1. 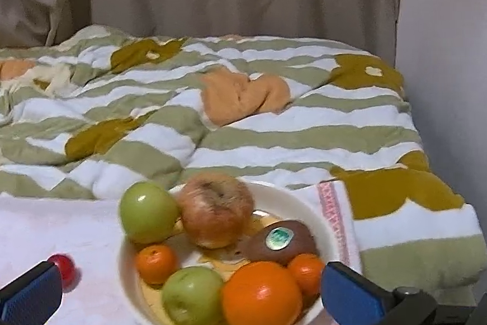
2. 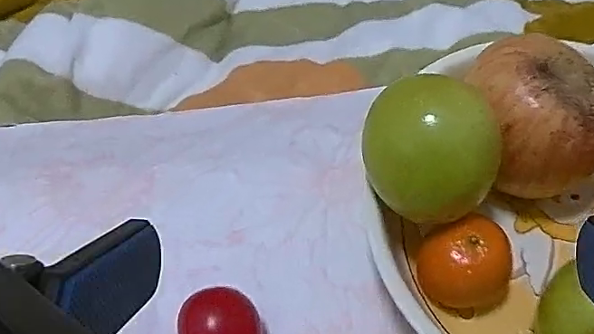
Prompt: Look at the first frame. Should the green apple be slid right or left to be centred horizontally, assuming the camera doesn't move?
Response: Right

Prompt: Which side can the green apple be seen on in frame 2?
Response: Right

